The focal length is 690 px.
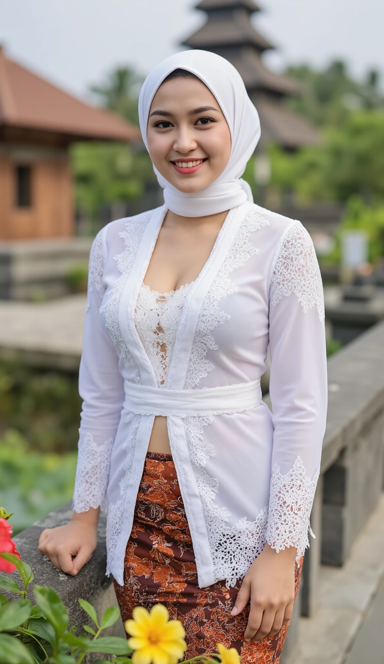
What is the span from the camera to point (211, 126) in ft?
4.43

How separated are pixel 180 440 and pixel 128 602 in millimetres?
382

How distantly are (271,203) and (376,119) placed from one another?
6813 mm

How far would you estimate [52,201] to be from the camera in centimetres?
1273

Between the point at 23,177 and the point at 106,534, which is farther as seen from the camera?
the point at 23,177

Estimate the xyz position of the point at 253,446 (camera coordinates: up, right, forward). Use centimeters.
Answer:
(-23, 12, 138)

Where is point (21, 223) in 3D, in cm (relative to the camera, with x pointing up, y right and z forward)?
(188, -296, 1200)

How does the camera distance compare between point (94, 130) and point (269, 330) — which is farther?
point (94, 130)

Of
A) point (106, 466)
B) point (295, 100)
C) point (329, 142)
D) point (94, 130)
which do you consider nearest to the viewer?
point (106, 466)

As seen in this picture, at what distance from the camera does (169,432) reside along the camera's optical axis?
1.37 m

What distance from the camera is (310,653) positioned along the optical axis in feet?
7.97

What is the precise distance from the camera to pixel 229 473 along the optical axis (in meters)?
1.37

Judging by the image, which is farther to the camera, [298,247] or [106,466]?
[106,466]

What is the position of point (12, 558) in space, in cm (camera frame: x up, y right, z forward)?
(-35, -27, 105)

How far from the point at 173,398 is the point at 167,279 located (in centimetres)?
25

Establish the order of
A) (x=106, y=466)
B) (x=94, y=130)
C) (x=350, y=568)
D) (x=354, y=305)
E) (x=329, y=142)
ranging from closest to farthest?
(x=106, y=466)
(x=350, y=568)
(x=354, y=305)
(x=94, y=130)
(x=329, y=142)

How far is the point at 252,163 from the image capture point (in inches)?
576

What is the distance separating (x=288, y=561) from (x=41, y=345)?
6496mm

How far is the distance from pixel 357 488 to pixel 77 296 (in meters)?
10.5

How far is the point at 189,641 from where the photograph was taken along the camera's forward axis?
135 cm

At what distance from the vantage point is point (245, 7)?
2223cm

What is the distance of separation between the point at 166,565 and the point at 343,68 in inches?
2267

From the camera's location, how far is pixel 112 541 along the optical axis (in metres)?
1.48
